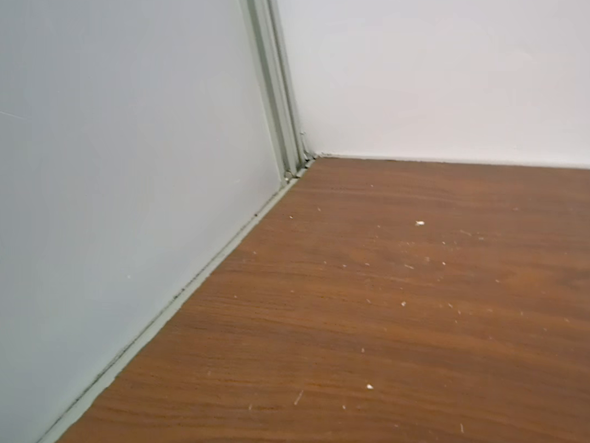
What's the distance to the spot at (x=444, y=421) from the camera position?
A: 28.3 cm
B: 17.5 cm
Answer:
B
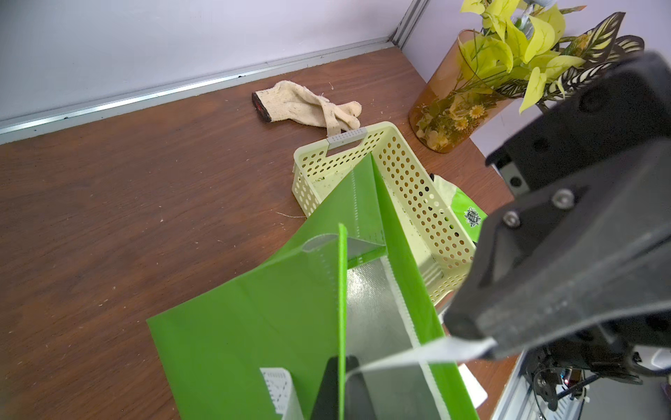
What's the distance to the spot at (x=121, y=360) from the camera position?
A: 18.4 cm
B: 26.2 cm
C: 9.1 cm
D: 13.0 cm
Answer:
B
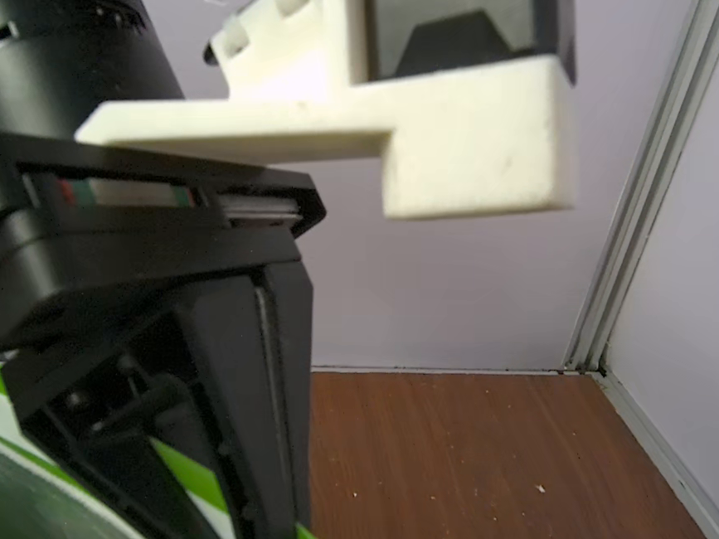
What's the distance to the spot at (x=160, y=303) from the camera position?
A: 5.3 cm
B: 11.2 cm
Answer:
B
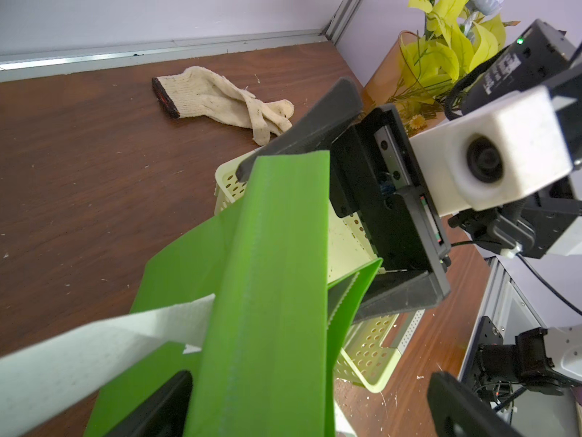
What's the distance to the spot at (x=115, y=94) from the camera position?
A: 20.5 cm
B: 6.9 cm
C: 35.4 cm
D: 11.9 cm
Answer:
C
